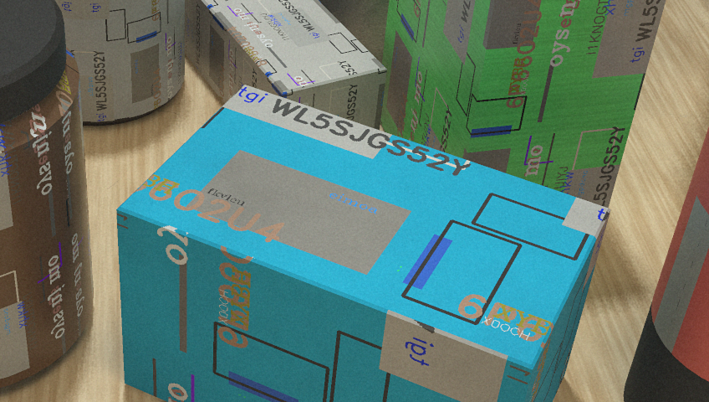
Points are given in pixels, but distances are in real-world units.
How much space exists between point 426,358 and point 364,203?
5.5 cm

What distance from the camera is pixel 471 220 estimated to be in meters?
0.36

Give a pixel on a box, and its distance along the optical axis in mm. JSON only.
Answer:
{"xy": [345, 268], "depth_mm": 339}

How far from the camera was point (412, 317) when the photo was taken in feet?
1.07

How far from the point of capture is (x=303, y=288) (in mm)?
336

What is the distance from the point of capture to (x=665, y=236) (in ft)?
1.58

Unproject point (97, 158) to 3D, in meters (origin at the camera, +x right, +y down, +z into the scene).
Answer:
(-0.103, -0.017, 0.489)

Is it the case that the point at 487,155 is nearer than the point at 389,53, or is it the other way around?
the point at 487,155

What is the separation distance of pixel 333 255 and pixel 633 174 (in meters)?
0.21

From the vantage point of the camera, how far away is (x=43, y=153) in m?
0.35

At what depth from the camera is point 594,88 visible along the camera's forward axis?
1.399 ft

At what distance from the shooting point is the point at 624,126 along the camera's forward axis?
442 mm

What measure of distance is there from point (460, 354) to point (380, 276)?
3.2cm

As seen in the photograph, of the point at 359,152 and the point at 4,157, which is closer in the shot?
the point at 4,157

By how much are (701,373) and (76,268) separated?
195mm

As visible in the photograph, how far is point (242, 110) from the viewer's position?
0.39 m

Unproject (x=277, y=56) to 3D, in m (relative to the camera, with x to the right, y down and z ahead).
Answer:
(-0.030, -0.057, 0.488)

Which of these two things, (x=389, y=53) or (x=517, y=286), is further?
(x=389, y=53)
